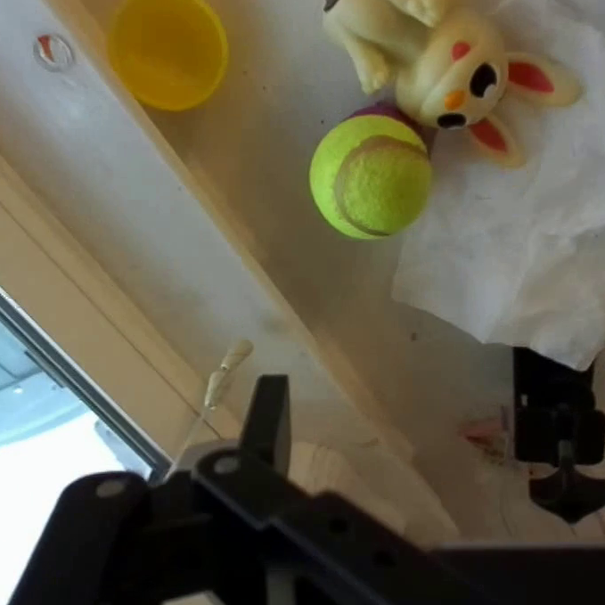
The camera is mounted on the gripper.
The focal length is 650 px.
**Question:** How far from the camera would you say the toy seen at (x=418, y=42) is?
a. 59.0 centimeters
b. 30.4 centimeters
**Answer:** b

**Question:** Could a parallel gripper set to 9 centimeters close around the fuzzy yellow-green tennis ball?
a. No
b. Yes
**Answer:** b

**Question:** How far apart, point to point, are the toy seen at (x=418, y=42) and the black-and-white eye seen at (x=486, y=77)?
a. 5.9 centimeters
b. 2.3 centimeters
c. 3.7 centimeters
**Answer:** c

